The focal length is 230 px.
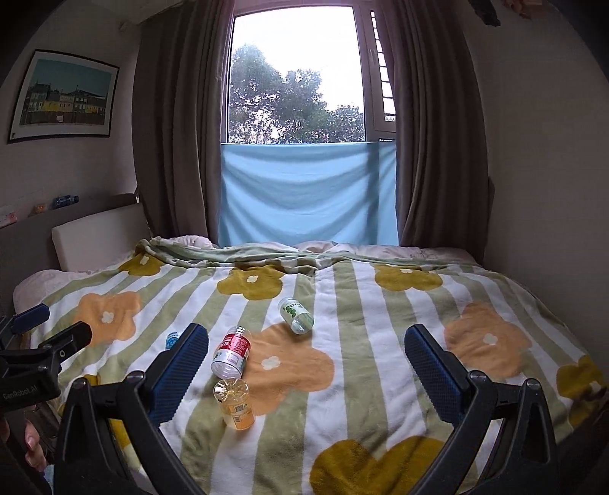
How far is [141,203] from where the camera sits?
115.1 cm

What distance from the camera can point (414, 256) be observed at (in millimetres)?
1045

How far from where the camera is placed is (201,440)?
10.81 inches

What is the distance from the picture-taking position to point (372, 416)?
0.323m

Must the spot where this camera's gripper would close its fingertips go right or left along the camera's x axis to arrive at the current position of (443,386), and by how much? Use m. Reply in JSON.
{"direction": "right", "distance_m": 0.052}

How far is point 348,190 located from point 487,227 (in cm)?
85.8

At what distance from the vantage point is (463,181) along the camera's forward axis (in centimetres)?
101.8

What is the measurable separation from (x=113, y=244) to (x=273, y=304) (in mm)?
948

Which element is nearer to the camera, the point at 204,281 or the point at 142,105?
the point at 204,281

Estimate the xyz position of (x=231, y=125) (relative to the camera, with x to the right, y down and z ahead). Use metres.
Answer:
(-0.459, -0.838, 1.228)

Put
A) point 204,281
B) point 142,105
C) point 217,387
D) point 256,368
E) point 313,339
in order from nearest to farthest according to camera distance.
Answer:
point 217,387
point 256,368
point 313,339
point 204,281
point 142,105

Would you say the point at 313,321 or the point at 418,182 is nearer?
the point at 313,321

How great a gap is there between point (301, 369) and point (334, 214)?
1034 mm

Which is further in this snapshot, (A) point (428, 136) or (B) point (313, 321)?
(A) point (428, 136)

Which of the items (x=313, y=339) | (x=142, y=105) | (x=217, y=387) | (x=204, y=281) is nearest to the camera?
(x=217, y=387)

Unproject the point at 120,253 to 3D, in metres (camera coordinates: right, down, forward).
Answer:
(-0.972, -0.036, 0.950)

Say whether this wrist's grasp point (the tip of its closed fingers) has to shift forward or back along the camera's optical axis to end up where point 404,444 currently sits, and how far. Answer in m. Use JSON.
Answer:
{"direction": "forward", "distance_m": 0.133}

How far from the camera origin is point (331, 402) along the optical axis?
1.193 feet

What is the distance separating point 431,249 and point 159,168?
1.610 meters

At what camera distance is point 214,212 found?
1.264m

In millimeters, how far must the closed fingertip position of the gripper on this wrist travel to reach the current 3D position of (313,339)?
447

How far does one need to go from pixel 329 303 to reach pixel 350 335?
0.150m

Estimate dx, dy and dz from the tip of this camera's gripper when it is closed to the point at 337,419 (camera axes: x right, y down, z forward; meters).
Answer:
(0.052, 0.230, 0.196)

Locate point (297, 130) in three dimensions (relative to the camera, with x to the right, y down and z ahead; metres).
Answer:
(-0.048, -0.768, 1.236)

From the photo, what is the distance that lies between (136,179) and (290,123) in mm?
1033

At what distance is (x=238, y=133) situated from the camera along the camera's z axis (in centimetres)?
124.6

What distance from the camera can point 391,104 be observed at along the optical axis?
3.633ft
